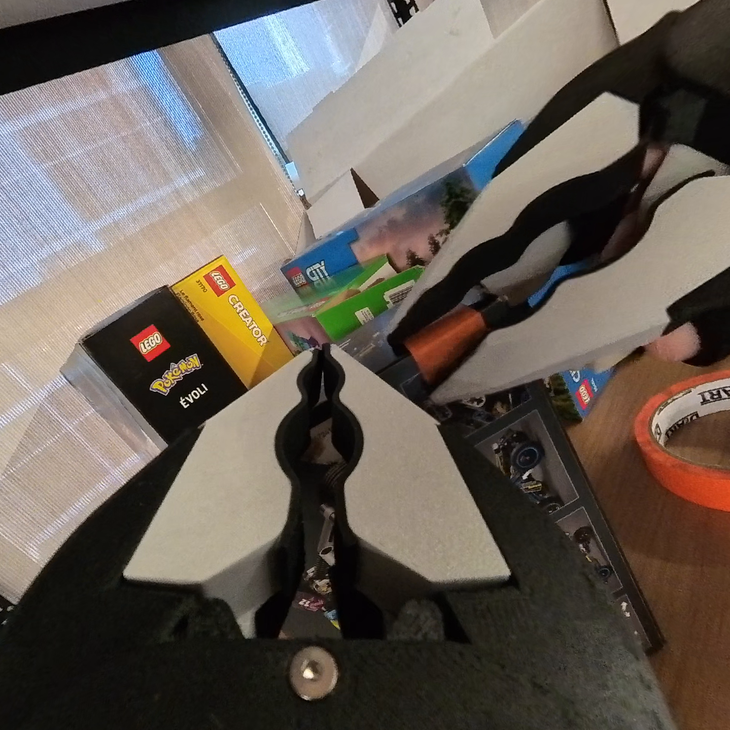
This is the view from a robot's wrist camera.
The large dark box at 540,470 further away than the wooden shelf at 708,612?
No.
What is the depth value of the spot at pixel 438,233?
12.3 inches.
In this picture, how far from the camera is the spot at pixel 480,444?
5.9 inches.
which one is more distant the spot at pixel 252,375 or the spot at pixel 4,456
The spot at pixel 4,456.
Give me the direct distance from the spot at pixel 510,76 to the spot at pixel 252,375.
18.2 inches.
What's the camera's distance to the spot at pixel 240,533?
2.7 inches.
